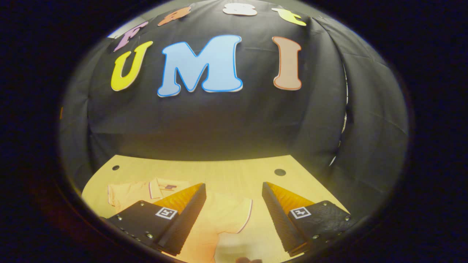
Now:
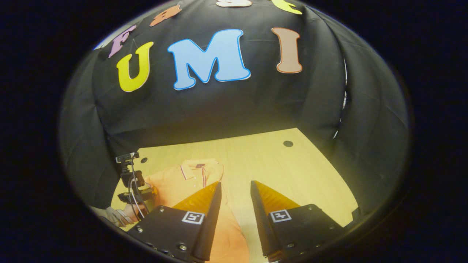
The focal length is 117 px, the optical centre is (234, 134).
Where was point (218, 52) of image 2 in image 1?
[211, 58]
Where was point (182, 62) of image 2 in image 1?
[172, 66]
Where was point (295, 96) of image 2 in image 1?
[291, 117]
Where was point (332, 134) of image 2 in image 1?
[330, 161]
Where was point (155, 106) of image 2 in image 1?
[136, 112]
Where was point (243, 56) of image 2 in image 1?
[237, 64]
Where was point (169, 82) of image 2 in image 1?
[155, 86]
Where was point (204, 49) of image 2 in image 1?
[196, 54]
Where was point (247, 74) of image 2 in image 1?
[238, 85]
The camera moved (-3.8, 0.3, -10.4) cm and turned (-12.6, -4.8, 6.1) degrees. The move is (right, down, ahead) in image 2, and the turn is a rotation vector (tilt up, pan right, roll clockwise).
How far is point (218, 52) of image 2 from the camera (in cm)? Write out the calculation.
Same point in image 1: (211, 58)
Lens distortion: too large to triangulate
Depth by eye: about 45.3 cm
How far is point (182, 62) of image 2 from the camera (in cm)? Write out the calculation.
Same point in image 1: (172, 66)
Lens distortion: too large to triangulate
Depth by eye: about 46.7 cm
